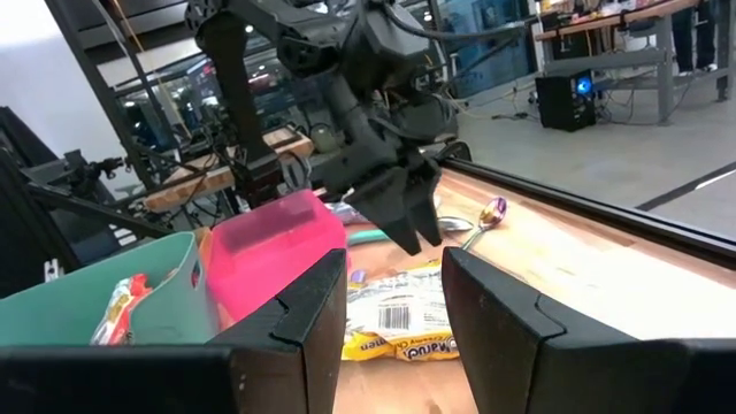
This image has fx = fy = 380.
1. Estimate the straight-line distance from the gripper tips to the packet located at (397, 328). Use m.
0.230
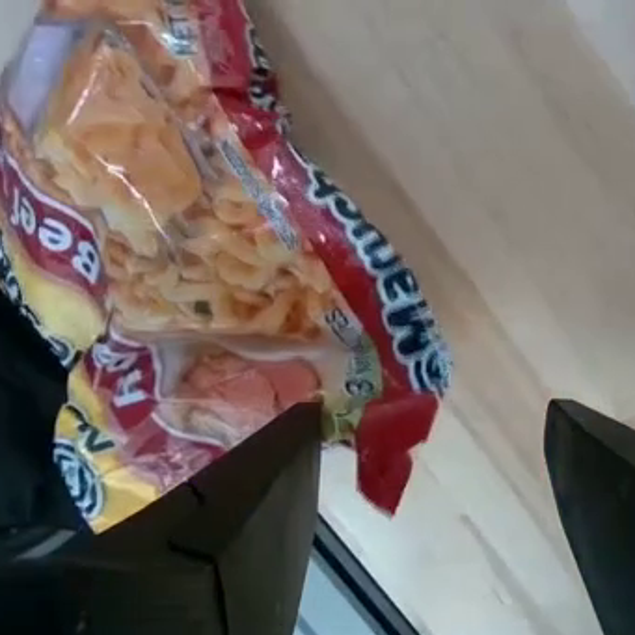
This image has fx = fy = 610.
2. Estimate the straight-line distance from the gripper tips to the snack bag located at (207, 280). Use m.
0.052
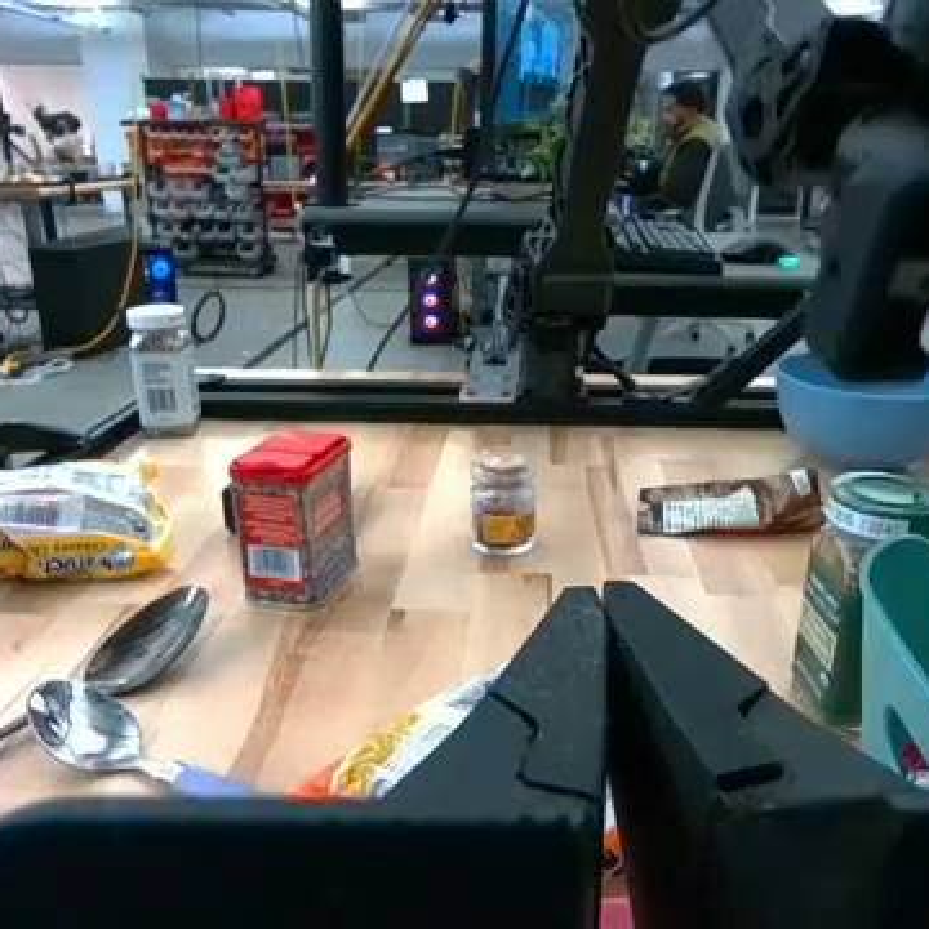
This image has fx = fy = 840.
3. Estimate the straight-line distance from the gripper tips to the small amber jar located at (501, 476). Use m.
0.396
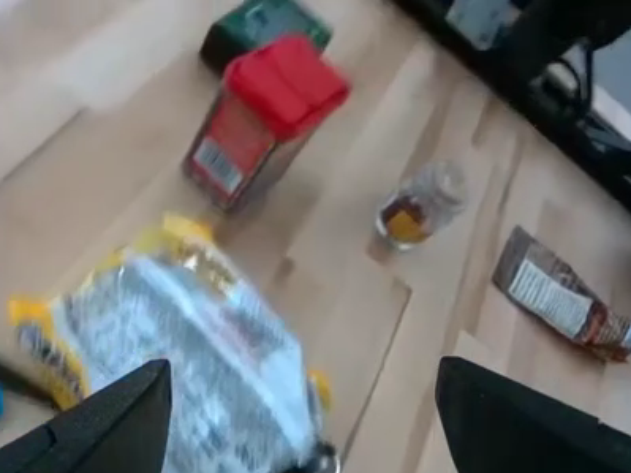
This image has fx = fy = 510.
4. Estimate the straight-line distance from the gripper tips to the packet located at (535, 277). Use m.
0.360
